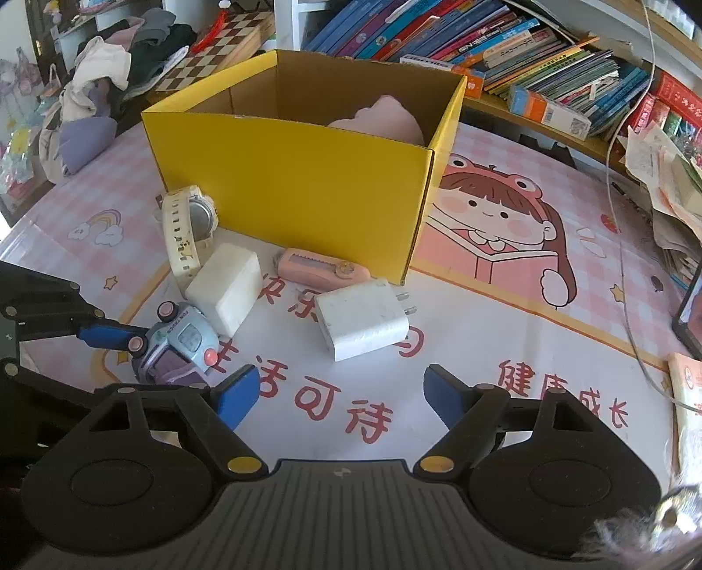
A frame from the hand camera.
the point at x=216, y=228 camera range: 11.2 in
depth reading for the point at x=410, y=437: 7.1 in
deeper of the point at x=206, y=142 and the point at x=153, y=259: The point at x=153, y=259
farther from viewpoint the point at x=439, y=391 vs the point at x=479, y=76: The point at x=479, y=76
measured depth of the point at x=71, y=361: 7.8 in
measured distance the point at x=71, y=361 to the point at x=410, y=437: 10.5 in
